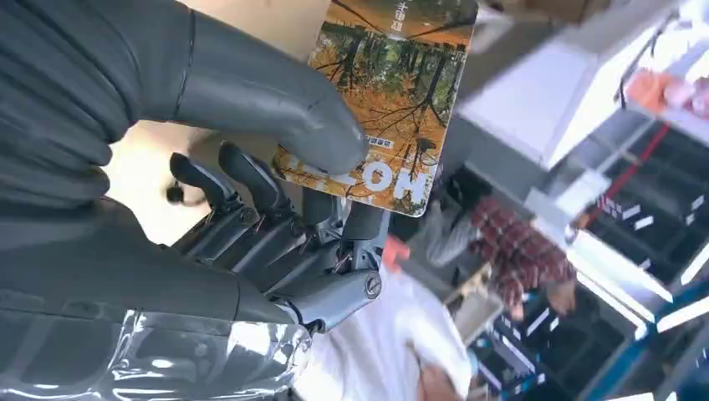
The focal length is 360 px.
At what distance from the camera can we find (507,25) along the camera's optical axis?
0.386 m

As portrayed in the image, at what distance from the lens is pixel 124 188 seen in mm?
415

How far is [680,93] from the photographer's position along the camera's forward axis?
0.602 m

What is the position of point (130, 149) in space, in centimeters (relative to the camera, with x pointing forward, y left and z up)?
(39.2, 24.5, 5.8)

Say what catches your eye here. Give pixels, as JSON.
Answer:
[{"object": "card", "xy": [380, 100]}]

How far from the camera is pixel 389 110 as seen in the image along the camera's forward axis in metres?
0.127

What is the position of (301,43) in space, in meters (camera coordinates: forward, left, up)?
(0.470, 0.070, 0.207)

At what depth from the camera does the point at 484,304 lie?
8.820 feet

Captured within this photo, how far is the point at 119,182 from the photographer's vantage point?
407 millimetres

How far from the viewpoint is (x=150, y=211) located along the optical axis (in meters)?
0.457

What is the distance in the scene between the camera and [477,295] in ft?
8.874
